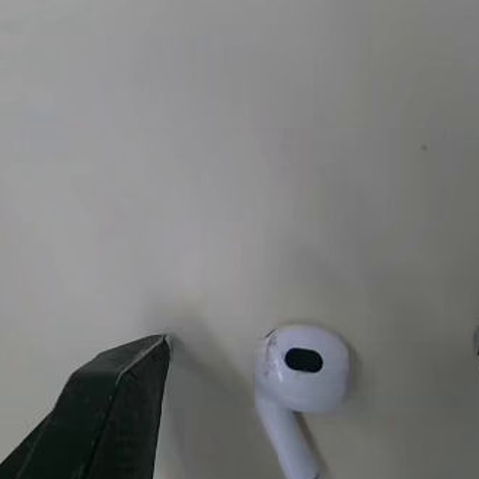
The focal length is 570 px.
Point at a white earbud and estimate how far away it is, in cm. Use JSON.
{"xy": [302, 360], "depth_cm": 9.9}
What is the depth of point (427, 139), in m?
0.097
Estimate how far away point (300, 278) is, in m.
0.102
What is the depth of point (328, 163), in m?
0.098
